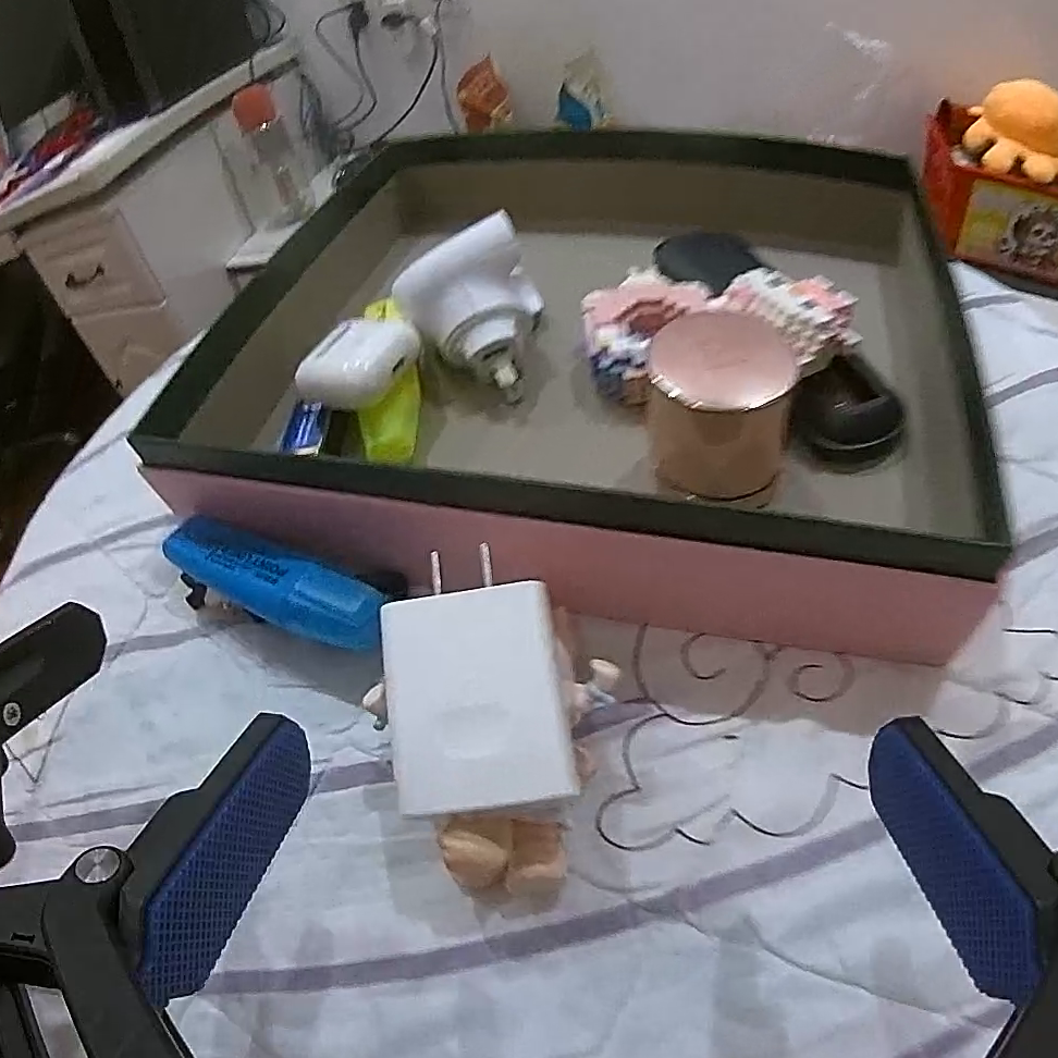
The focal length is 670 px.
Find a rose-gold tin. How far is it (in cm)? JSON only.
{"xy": [721, 373], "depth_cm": 18.5}
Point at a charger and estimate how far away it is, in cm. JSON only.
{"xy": [479, 727], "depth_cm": 13.6}
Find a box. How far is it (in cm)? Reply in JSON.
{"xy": [884, 560], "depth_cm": 15.2}
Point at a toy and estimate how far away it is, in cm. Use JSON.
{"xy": [1023, 123], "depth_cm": 65.0}
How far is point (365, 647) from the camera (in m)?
0.19
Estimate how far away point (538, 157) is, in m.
0.31
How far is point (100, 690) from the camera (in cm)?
20.4
